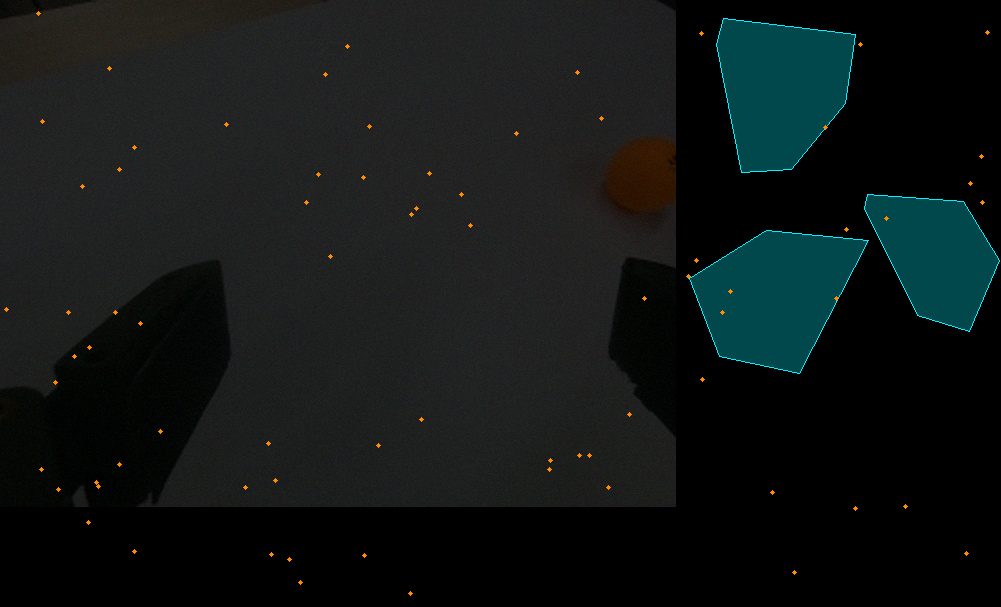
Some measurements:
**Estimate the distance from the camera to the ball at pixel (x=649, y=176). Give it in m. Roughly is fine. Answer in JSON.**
{"result_m": 0.22}

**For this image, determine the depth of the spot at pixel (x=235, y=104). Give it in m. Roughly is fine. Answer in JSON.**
{"result_m": 0.27}

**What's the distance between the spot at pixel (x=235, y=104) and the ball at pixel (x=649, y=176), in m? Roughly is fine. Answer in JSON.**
{"result_m": 0.23}

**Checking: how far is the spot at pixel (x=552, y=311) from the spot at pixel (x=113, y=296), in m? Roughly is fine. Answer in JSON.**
{"result_m": 0.19}

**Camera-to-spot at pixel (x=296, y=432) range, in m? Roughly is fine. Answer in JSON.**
{"result_m": 0.17}

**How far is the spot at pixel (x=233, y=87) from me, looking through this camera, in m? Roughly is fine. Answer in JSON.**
{"result_m": 0.28}

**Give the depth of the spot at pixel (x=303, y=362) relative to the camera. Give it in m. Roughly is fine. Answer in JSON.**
{"result_m": 0.19}

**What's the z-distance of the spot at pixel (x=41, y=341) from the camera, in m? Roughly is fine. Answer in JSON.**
{"result_m": 0.18}

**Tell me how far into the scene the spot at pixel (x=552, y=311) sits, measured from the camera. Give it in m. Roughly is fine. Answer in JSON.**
{"result_m": 0.21}

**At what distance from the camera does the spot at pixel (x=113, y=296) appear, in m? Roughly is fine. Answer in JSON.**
{"result_m": 0.20}

